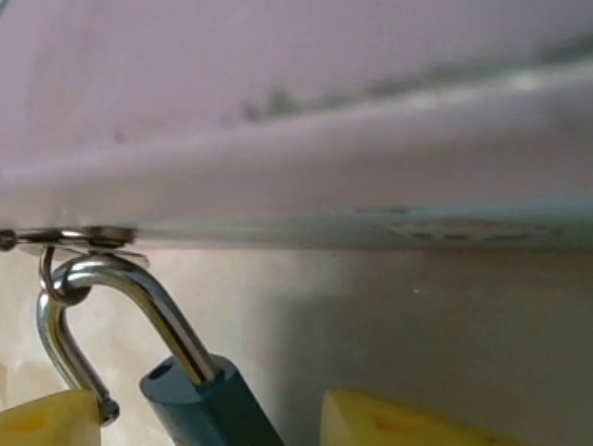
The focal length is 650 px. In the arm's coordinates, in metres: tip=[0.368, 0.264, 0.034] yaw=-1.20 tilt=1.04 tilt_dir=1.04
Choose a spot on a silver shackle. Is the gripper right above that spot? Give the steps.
Silver shackle: pixel (65, 286)
Spot straight below the gripper: (211, 422)
Offset right in the image ≈ -0.005 m
Offset up in the image ≈ 0.018 m
Image right, in the arm's axes = (cos(yaw), sin(yaw)) = (cos(-1.20), sin(-1.20)) = (0.362, -0.932)
Image up, in the arm's axes = (-sin(yaw), cos(yaw)) = (0.932, 0.362)
Move = offset right × image right + offset up × image up = -0.005 × (0.362, -0.932) + 0.018 × (0.932, 0.362) = (0.015, 0.011) m
Target = tip + move = (0.368, 0.264) + (0.015, 0.011) = (0.383, 0.275) m
Distance to move = √(0.015² + 0.011²) = 0.019 m
Lined up (within 0.02 m)? 0.019 < 0.02, so yes
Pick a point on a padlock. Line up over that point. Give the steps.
Padlock: pixel (216, 421)
Spot straight below the gripper: (211, 422)
Offset right in the image ≈ 0.005 m
Offset up in the image ≈ 0.000 m
Image right, in the arm's axes = (cos(yaw), sin(yaw)) = (cos(-1.20), sin(-1.20)) = (0.362, -0.932)
Image up, in the arm's axes = (-sin(yaw), cos(yaw)) = (0.932, 0.362)
Move = offset right × image right + offset up × image up = 0.005 × (0.362, -0.932) + 0.000 × (0.932, 0.362) = (0.002, -0.005) m
Target = tip + move = (0.368, 0.264) + (0.002, -0.005) = (0.370, 0.259) m
Distance to move = √(0.002² + (-0.005)²) = 0.005 m
Lined up already (within 0.02 m)? 0.005 < 0.02, so yes
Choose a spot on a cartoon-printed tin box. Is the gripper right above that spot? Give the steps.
Cartoon-printed tin box: pixel (186, 7)
Spot straight below the gripper: (211, 422)
Offset right in the image ≈ 0.051 m, ignoring height (the point only appears left of the landing spot because of the viewpoint)
Offset up in the image ≈ 0.023 m
Image right, in the arm's axes = (cos(yaw), sin(yaw)) = (cos(-1.20), sin(-1.20)) = (0.362, -0.932)
Image up, in the arm's axes = (-sin(yaw), cos(yaw)) = (0.932, 0.362)
Move = offset right × image right + offset up × image up = 0.051 × (0.362, -0.932) + 0.023 × (0.932, 0.362) = (0.040, -0.039) m
Target = tip + move = (0.368, 0.264) + (0.040, -0.039) = (0.408, 0.225) m
Distance to move = √(0.040² + (-0.039)²) = 0.056 m
Lined up (within 0.02 m)? 0.056 ≥ 0.02, so no
